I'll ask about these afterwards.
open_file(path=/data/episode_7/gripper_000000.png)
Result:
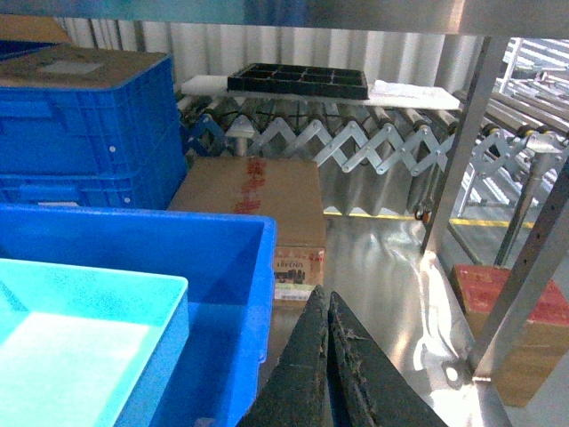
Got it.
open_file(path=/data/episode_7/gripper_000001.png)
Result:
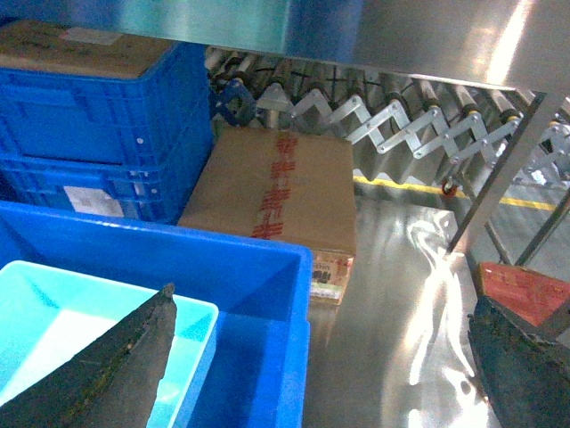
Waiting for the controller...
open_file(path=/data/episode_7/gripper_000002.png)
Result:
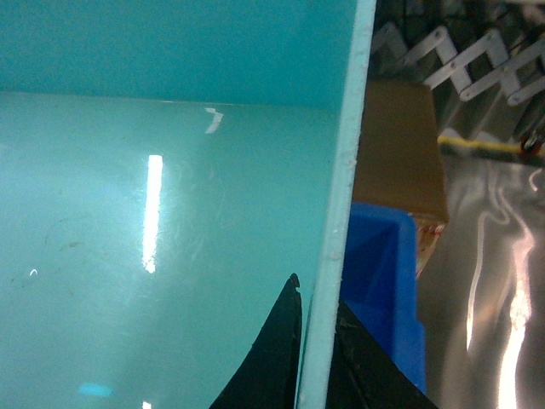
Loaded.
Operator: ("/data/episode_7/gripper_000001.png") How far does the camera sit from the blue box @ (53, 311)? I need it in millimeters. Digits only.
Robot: 568
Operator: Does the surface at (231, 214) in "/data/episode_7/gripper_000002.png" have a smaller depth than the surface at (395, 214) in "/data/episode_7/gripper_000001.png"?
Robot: yes
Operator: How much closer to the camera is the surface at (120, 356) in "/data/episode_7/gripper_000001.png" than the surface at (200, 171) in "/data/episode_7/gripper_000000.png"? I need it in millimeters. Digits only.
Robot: 949
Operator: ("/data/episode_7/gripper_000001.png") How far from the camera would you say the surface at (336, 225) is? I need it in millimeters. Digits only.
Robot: 779
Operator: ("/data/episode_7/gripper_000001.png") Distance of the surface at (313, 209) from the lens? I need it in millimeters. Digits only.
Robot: 808
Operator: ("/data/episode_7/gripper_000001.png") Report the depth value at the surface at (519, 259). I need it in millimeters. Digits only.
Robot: 1242
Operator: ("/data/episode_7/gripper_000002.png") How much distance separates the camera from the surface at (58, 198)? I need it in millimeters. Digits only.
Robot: 184
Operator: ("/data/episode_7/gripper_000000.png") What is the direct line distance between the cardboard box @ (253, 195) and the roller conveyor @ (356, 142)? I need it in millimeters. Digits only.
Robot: 415
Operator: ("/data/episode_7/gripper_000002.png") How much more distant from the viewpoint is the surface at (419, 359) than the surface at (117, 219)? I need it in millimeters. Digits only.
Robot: 65
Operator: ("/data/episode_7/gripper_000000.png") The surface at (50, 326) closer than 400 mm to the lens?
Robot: no
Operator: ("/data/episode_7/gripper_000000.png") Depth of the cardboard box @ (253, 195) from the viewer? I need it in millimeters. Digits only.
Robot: 921
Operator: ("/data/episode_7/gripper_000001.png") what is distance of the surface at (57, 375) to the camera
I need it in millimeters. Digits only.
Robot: 68
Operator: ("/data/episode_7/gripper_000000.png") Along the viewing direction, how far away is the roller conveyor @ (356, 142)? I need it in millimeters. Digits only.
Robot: 1137
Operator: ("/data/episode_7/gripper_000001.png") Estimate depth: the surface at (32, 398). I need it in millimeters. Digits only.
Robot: 63
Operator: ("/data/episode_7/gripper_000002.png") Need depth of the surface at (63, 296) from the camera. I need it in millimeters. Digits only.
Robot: 166
